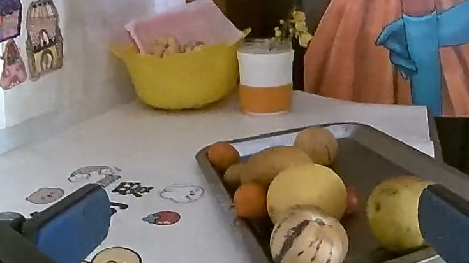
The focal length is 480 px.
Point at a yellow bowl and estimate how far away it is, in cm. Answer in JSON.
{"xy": [182, 78], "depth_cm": 68.5}
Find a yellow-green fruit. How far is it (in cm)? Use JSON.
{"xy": [393, 212], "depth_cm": 28.7}
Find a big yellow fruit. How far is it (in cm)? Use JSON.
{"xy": [305, 193], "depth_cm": 32.4}
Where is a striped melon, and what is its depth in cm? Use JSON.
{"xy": [308, 241], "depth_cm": 26.8}
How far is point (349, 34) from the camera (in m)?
1.010
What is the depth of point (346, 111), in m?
0.717
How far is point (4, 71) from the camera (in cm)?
49.9
